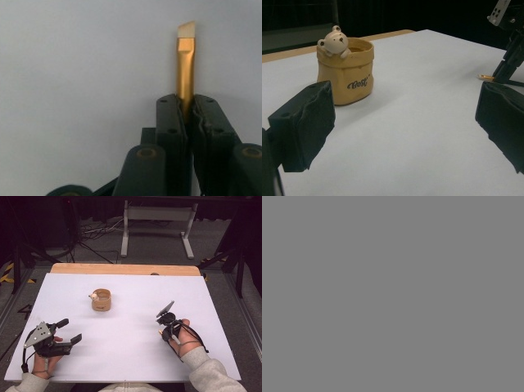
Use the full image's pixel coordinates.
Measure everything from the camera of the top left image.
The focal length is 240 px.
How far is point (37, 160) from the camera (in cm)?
11.3
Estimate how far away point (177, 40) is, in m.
0.104
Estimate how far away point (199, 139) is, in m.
0.077
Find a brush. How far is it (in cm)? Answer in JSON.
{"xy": [184, 68], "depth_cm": 10.0}
